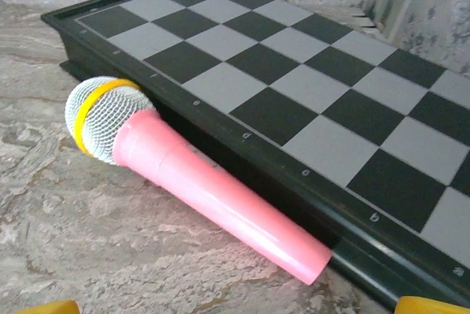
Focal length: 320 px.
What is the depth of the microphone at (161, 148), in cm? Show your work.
True size ≈ 16.7 cm
Endpoints: (70, 95), (323, 244)
Size in pixels = √((323 − 70)² + (244 − 95)²) = 294 px
Distance = focal length × true size ÷ size in pixels = 320 × 16.7 ÷ 294 = 18.2 cm
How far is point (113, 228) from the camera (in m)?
0.182
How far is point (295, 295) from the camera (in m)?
0.165
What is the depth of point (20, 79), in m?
0.259
